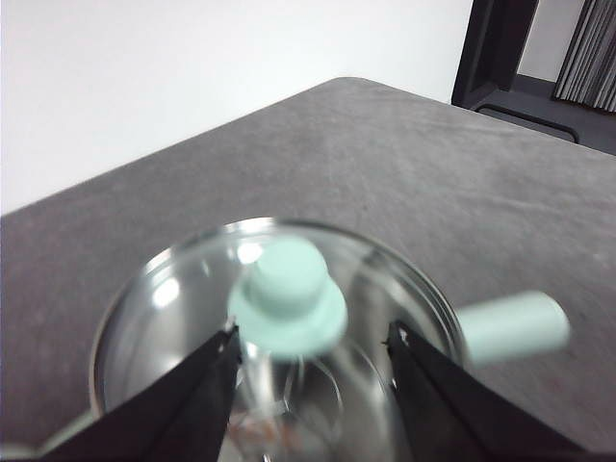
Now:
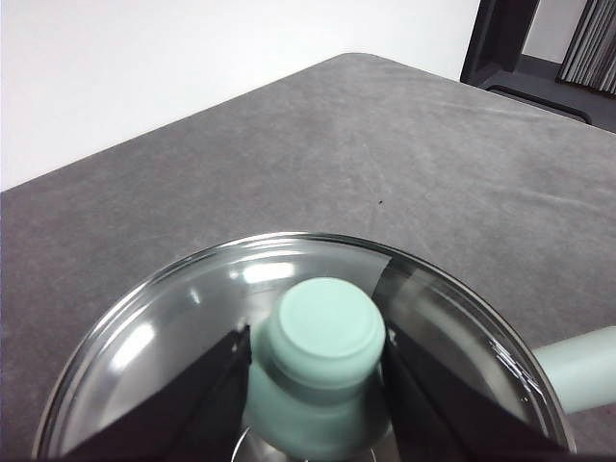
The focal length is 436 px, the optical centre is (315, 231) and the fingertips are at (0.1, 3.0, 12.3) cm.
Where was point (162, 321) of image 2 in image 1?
[182, 281]
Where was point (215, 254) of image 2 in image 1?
[219, 233]
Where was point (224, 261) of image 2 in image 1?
[226, 239]
